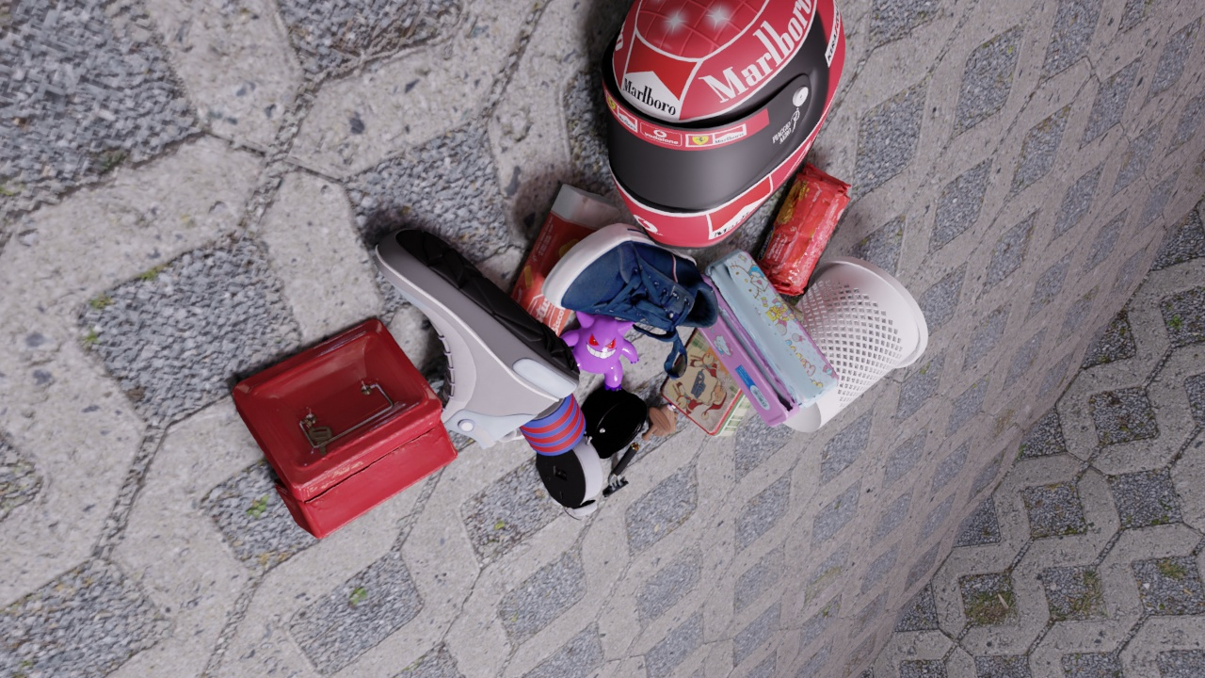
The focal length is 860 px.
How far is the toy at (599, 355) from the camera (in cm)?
102.9
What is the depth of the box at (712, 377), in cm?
117.2
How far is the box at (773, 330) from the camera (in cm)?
109.3
